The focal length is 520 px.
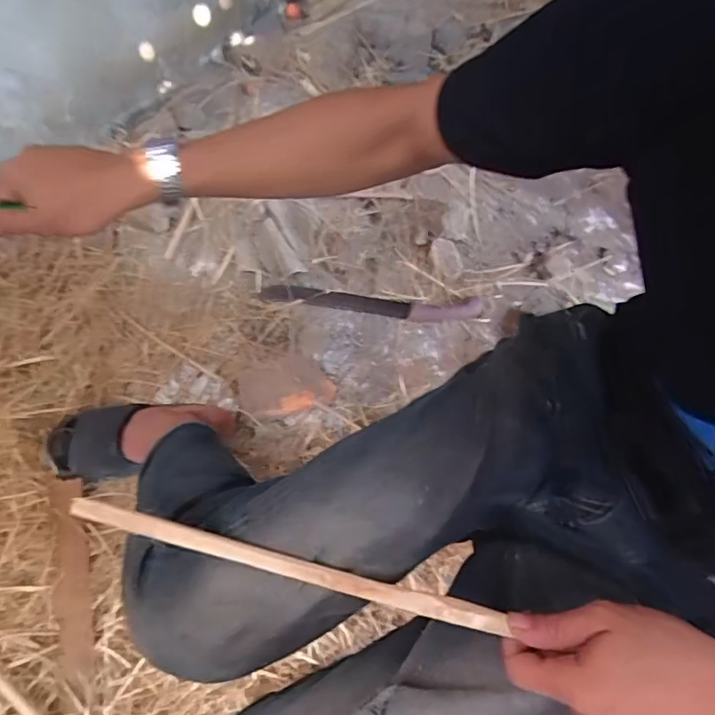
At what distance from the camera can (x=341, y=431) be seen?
860 mm

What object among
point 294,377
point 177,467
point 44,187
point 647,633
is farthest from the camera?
point 294,377

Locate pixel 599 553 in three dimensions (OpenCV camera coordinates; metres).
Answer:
(0.213, 0.173, 0.465)

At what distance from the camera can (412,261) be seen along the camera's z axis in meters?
0.963

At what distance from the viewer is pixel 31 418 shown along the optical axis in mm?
830

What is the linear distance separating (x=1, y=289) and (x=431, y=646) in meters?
0.975

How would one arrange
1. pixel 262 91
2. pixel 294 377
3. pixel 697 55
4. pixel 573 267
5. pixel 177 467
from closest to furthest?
pixel 697 55 → pixel 177 467 → pixel 294 377 → pixel 573 267 → pixel 262 91

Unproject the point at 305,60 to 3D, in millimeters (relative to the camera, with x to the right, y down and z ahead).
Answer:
(-117, -662, 1149)

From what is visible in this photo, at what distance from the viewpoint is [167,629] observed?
35.2cm

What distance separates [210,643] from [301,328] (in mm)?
635

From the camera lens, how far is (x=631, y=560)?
16.83 inches

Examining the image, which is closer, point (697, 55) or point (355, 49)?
point (697, 55)

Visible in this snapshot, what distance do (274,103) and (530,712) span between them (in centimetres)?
119.2

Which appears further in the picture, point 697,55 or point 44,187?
point 44,187

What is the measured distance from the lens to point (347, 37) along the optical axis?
1179 millimetres

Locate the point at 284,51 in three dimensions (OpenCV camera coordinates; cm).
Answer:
(-16.6, -69.5, 117.0)

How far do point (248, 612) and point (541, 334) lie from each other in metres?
0.343

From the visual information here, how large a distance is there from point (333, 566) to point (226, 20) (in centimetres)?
120.9

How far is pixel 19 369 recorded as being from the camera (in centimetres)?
88.9

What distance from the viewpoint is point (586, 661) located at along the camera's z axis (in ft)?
1.087

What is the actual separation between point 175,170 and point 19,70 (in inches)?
30.64

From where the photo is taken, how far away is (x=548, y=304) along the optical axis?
950mm

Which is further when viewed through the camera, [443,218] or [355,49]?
[355,49]
